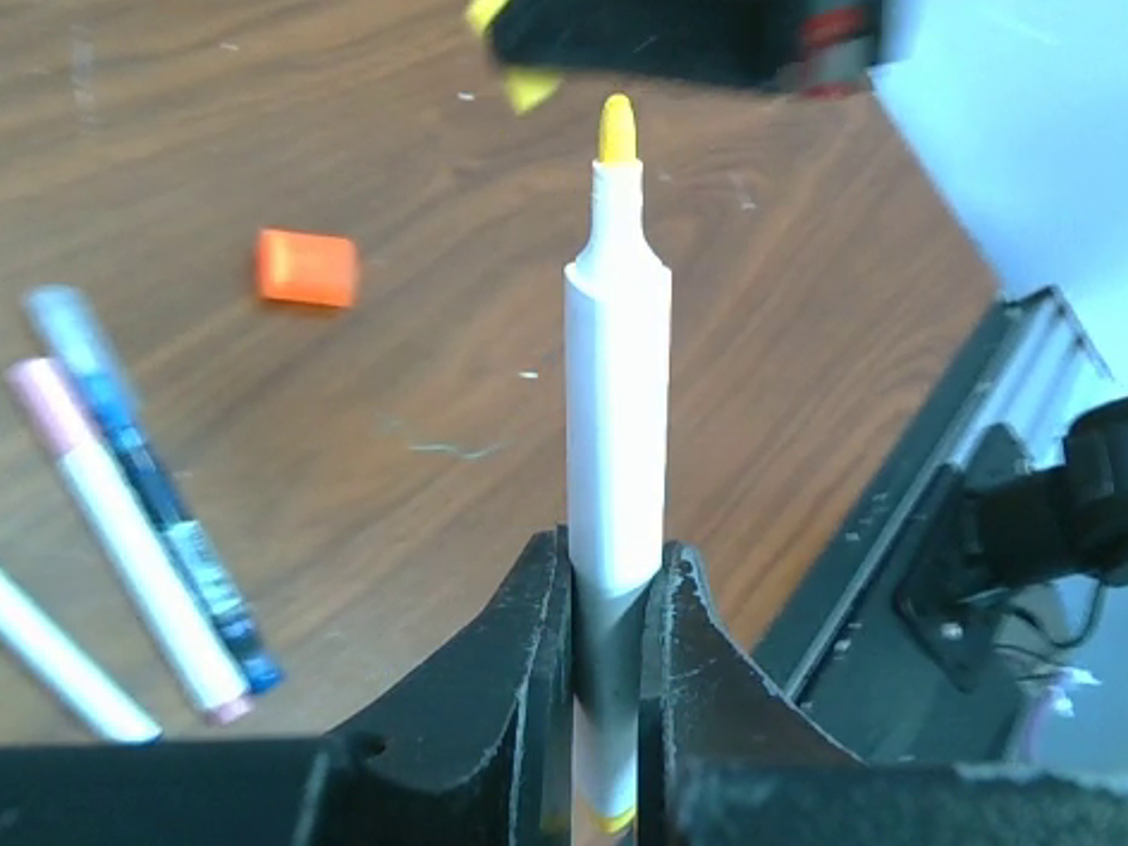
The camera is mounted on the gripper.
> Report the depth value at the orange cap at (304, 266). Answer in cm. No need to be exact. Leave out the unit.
34
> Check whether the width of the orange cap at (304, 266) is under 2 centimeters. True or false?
false
